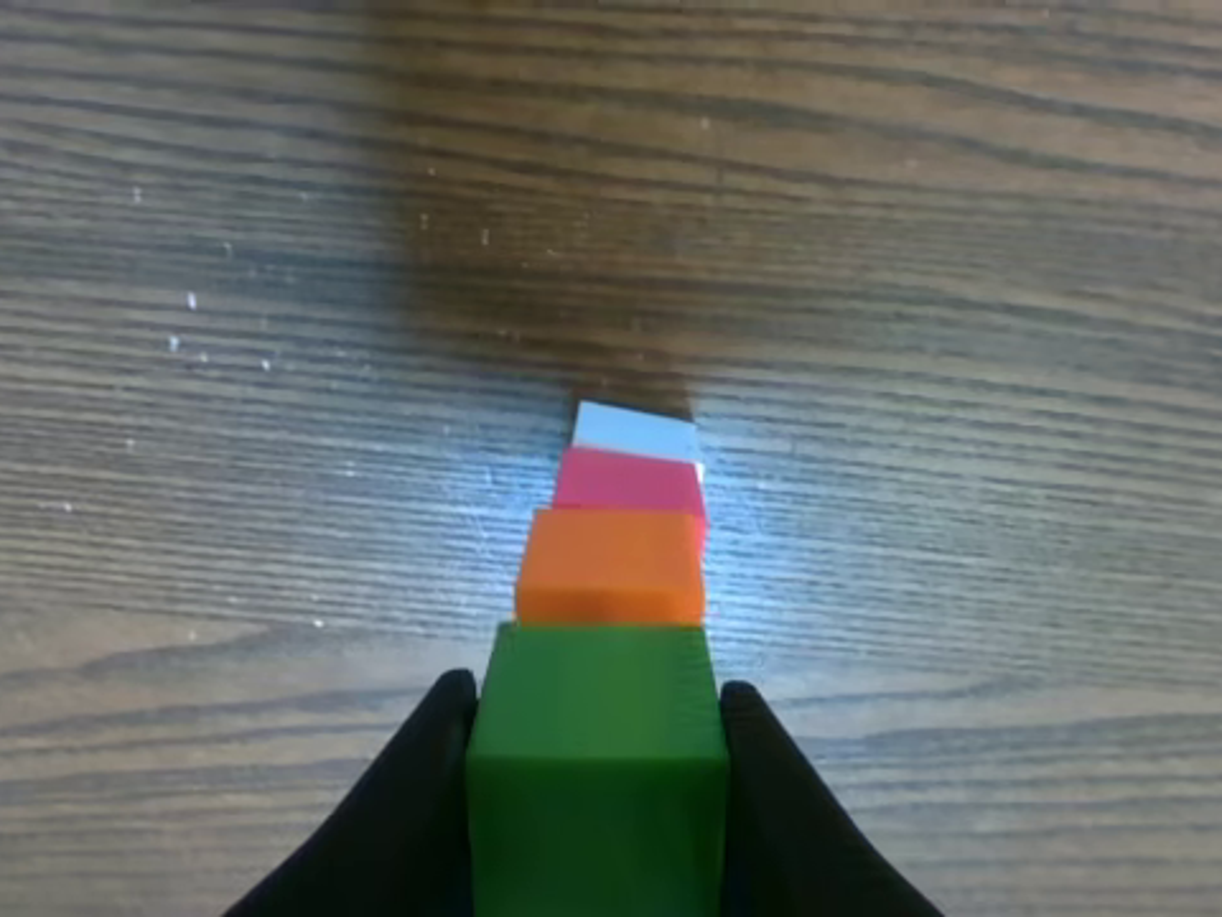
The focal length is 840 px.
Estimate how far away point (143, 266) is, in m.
0.175
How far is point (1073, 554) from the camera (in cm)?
19.1
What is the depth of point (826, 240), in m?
0.169
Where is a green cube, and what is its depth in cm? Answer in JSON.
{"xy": [594, 747], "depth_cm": 7.8}
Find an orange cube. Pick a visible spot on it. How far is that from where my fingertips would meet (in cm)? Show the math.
Where the fingertips would meet: pixel (597, 724), depth ≈ 9.9 cm
Orange cube: pixel (612, 559), depth ≈ 11.5 cm
Forward = object depth - fingertip depth = 11.5 - 9.9 = 1.6 cm
Right of the fingertips ≈ 0.2 cm
Down from the fingertips ≈ -1.8 cm
Distance = sqrt(forward^2 + right^2 + down^2) = sqrt(1.6^2 + 0.2^2 + (-1.8)^2) = 2.4 cm
